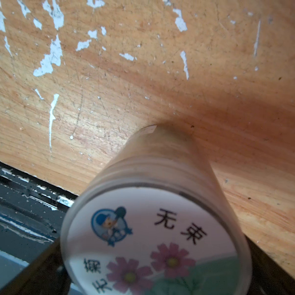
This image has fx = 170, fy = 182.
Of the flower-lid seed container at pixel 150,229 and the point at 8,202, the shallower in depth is the flower-lid seed container at pixel 150,229.
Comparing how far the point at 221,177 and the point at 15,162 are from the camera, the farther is the point at 15,162.
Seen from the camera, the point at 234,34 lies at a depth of 11.4 cm.
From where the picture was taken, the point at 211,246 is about 6.2 cm away.
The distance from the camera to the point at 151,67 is 12.9 cm.
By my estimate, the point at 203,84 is 12.7 cm from the camera.
